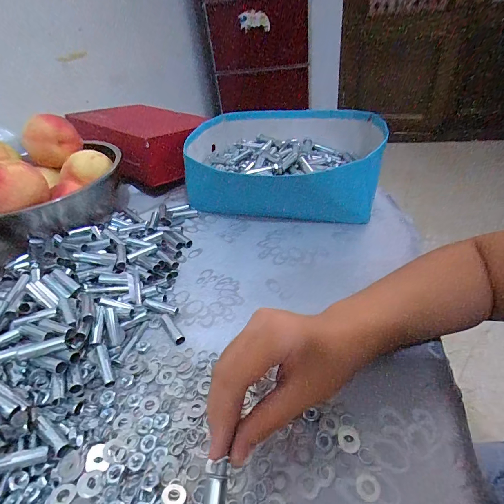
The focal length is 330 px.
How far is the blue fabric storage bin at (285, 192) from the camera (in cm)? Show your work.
Edges: (183, 157), (380, 168)
True size ≈ 33.3 cm
Size in pixels = sqrt((380 - 183)^2 + (168 - 157)^2) = 197 px
Depth = focal length * true size / size in pixels = 330 * 33.3 / 197 = 55.8 cm
